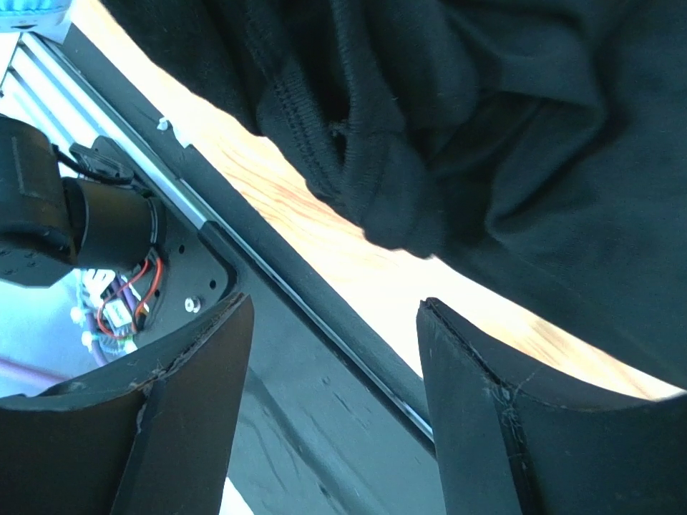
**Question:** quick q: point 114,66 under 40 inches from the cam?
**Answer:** Yes.

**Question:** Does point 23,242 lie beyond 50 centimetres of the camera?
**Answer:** No.

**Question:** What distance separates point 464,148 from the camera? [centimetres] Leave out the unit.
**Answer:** 20.4

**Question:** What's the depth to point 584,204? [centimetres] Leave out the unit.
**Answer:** 17.5

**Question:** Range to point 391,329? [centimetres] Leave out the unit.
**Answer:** 25.3

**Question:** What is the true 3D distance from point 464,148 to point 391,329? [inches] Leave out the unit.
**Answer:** 4.1

